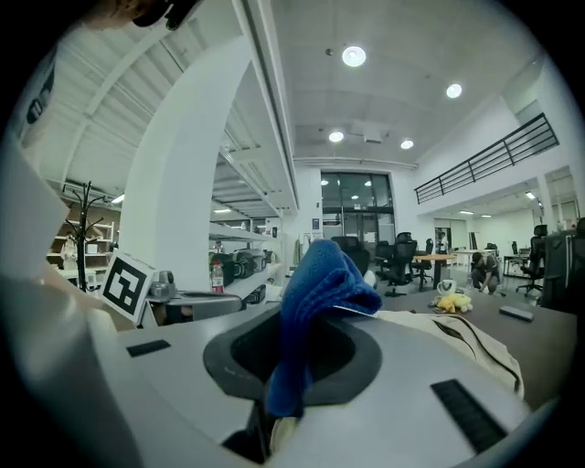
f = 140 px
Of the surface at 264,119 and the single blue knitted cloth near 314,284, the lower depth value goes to the single blue knitted cloth near 314,284.
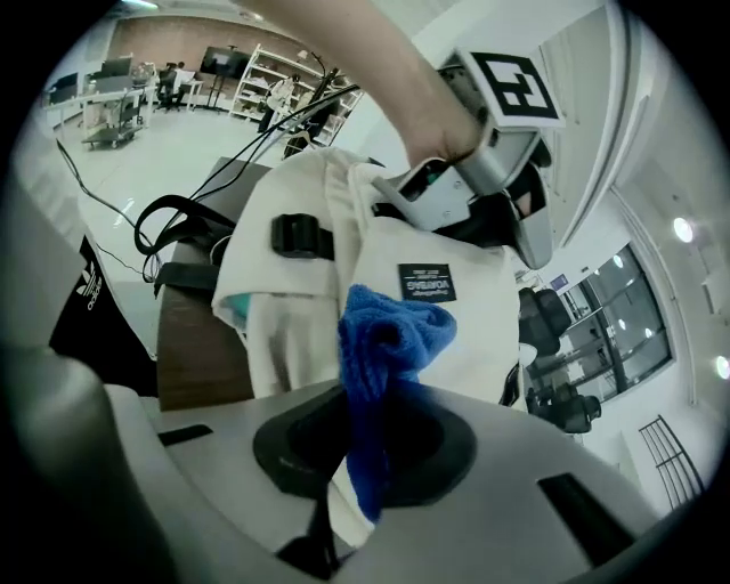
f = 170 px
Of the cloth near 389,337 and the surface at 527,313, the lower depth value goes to the cloth near 389,337.
